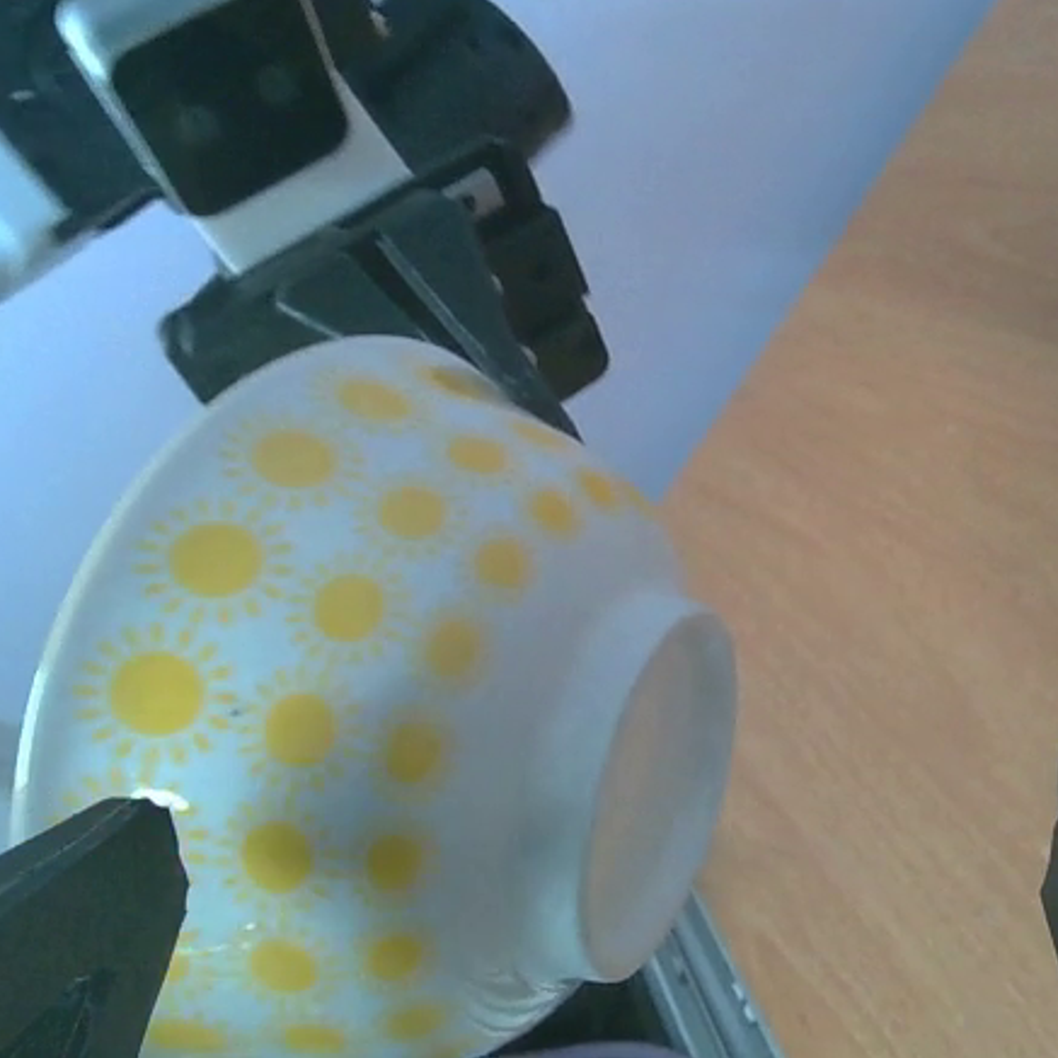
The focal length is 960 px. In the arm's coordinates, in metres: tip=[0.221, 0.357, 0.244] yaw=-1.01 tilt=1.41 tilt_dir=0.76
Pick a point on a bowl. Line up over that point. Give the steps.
Bowl: at (374, 720)
Going straight down, the gripper lands: right of the picture
Error right in the picture: about -0.014 m
Error up in the picture: about 0.013 m
Picture right, in the arm's axes = (cos(yaw), sin(yaw)) = (cos(-1.01), sin(-1.01)) = (0.532, -0.847)
Picture up, in the arm's axes = (-sin(yaw), cos(yaw)) = (0.847, 0.532)
Move = error right * picture right + error up * picture up = -0.014 * (0.532, -0.847) + 0.013 * (0.847, 0.532) = (0.004, 0.019) m
Target = tip + move = (0.221, 0.357) + (0.004, 0.019) = (0.225, 0.376) m
Distance to move = sqrt(0.004^2 + 0.019^2) = 0.019 m
Lined up to begin with (within 0.02 m)? 0.019 < 0.02, so yes
